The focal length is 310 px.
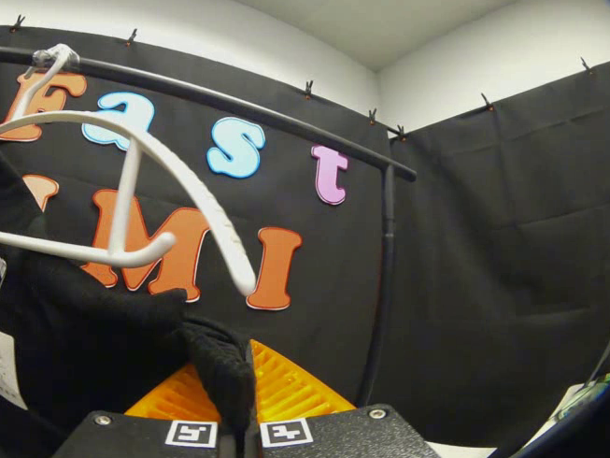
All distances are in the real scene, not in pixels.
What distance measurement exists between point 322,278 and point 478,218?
2.133 feet

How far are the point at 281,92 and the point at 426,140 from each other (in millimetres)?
696

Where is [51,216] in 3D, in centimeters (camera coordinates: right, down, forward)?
(-70.6, -2.1, 61.6)

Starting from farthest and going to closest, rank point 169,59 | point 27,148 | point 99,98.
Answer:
point 169,59 → point 99,98 → point 27,148

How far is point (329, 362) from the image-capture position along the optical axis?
1.058 m

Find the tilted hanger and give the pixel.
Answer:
(157,155)

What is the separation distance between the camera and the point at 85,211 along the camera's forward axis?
674mm

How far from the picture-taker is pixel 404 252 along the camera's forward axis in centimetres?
123.8

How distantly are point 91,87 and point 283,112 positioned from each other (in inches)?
28.46

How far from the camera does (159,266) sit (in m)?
0.767

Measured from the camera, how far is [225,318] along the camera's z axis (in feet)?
2.774

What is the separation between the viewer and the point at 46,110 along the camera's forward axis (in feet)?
2.005

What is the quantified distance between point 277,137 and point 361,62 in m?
2.442

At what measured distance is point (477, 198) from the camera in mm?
1024

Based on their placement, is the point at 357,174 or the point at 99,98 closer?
the point at 99,98

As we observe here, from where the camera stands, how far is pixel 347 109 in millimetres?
1232

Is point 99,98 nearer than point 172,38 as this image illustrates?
Yes

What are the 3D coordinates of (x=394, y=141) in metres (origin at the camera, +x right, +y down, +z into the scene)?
(0.460, -0.465, 1.367)
